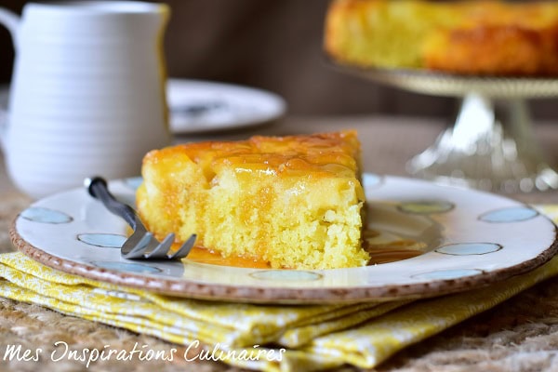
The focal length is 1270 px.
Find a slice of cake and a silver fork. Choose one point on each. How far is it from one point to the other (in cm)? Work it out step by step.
Slice of cake: pixel (261, 198), depth ≈ 50.8 cm
Silver fork: pixel (140, 232), depth ≈ 50.2 cm
Gap in the image plane ≈ 4.9 cm
Depth gap = 50.8 − 50.2 = 0.6 cm
Distance = √(gap in the image plane² + depth gap²) = √(4.9² + 0.6²) = 4.9 cm
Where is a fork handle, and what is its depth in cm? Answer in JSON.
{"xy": [110, 200], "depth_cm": 54.4}
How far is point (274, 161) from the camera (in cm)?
51.0
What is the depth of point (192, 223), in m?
0.533
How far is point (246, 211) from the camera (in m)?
0.514
